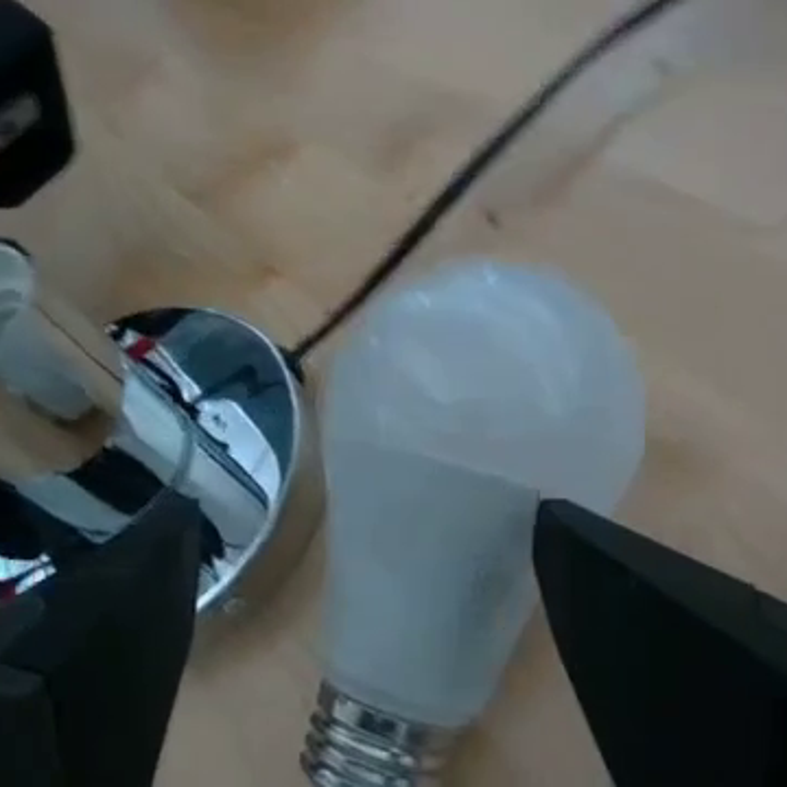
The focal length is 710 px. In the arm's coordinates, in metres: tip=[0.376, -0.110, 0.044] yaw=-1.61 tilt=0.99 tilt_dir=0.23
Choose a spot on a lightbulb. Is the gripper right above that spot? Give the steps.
Lightbulb: pixel (473, 471)
Spot straight below the gripper: (415, 578)
Gap right in the picture ≈ 0.014 m
Gap up in the picture ≈ 0.016 m
Picture right, in the arm's axes = (cos(yaw), sin(yaw)) = (cos(-1.61), sin(-1.61)) = (-0.039, -0.999)
Picture up, in the arm's axes = (-sin(yaw), cos(yaw)) = (0.999, -0.039)
Move = gap right × picture right + gap up × picture up = 0.014 × (-0.039, -0.999) + 0.016 × (0.999, -0.039) = (0.015, -0.015) m
Goal = tip + move = (0.376, -0.110) + (0.015, -0.015) = (0.391, -0.125) m
Distance to move = √(0.015² + (-0.015)²) = 0.021 m
Lined up (within 0.02 m)? 0.021 ≥ 0.02, so no
